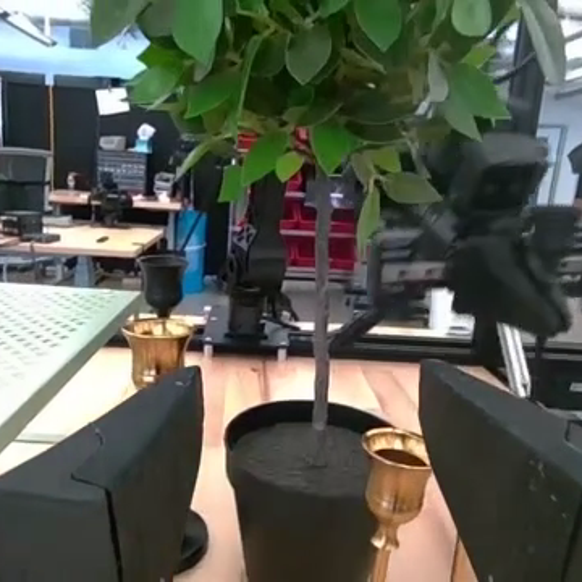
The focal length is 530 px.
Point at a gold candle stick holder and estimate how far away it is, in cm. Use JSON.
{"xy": [395, 447], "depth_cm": 21.5}
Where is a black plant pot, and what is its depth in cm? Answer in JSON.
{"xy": [307, 524], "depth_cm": 28.5}
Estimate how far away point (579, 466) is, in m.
0.062
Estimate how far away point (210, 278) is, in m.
4.673
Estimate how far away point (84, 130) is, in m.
4.658
